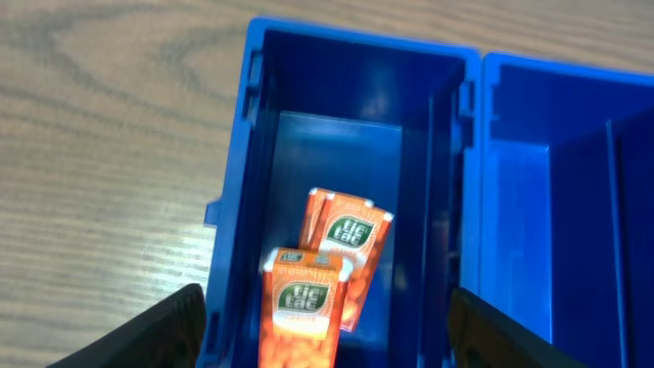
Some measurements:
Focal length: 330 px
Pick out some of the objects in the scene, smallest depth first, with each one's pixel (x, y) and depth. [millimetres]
- orange tic tac box: [305, 291], 143 mm
- orange tic tac box: [355, 230], 170 mm
- orange tic tac box: [316, 197], 174 mm
- blue plastic bin: [524, 185], 219 mm

